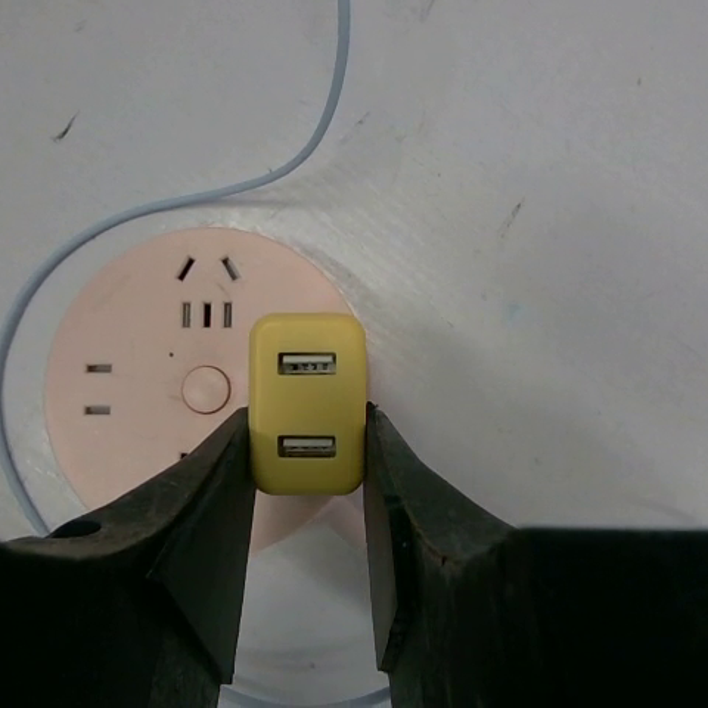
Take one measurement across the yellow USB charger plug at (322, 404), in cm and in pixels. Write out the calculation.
True size ≈ 2.6 cm
Endpoints: (250, 404), (366, 404)
Size in the image = 366 − 250 = 116 px
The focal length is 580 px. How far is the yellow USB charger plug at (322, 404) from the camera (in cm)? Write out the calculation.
Distance from the camera = focal length × true size / size in the image = 580 × 2.6 / 116 = 13.0 cm
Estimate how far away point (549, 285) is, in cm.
19.5
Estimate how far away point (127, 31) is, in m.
0.201
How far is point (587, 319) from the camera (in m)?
0.194
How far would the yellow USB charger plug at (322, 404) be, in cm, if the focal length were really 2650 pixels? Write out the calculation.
Distance from the camera = focal length × true size / size in the image = 2650 × 2.6 / 116 = 59.4 cm
